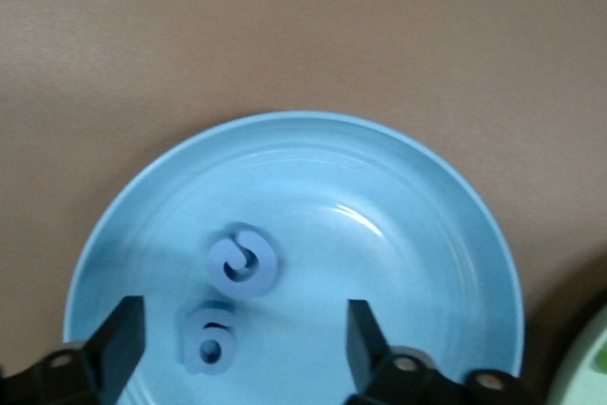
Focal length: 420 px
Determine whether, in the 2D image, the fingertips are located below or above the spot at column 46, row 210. In the 2D image, the fingertips are below the spot at column 46, row 210.
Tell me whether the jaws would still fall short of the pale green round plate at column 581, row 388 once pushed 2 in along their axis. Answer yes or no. no
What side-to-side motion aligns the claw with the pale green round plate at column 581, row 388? Probably 15.7 cm to the right.
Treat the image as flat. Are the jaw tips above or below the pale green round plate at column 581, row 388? The jaw tips appear above the pale green round plate at column 581, row 388 in the image.
